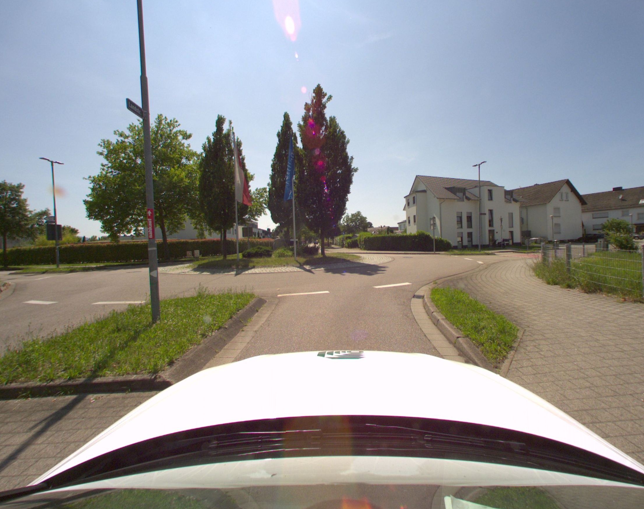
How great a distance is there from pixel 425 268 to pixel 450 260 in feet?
19.4

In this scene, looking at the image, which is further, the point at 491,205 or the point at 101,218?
the point at 491,205

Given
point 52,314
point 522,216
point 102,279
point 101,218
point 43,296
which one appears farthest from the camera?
point 522,216

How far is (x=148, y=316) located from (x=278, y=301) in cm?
301

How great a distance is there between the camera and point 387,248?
3561 cm

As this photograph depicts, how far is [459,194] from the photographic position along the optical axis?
124 ft

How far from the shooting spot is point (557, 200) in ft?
150

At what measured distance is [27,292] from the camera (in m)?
11.7

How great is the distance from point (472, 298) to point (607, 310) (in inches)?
91.2

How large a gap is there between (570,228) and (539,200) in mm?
7668

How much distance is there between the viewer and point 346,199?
61.9ft

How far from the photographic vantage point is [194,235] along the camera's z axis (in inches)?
2000

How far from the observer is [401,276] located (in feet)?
36.9

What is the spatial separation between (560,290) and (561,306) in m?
2.05

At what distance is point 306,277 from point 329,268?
2.90m

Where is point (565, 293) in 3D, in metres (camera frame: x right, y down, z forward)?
(5.86, 0.93, 6.52)

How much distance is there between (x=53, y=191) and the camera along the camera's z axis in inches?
872

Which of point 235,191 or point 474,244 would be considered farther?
point 474,244

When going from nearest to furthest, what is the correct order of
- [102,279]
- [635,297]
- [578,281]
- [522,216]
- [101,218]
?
[635,297], [578,281], [102,279], [101,218], [522,216]

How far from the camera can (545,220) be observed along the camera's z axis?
149 ft

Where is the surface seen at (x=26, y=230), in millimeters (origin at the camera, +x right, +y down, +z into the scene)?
(-28595, -2309, 29059)

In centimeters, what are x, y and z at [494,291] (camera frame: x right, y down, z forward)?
(458, 96, 728)

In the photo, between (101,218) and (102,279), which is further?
(101,218)
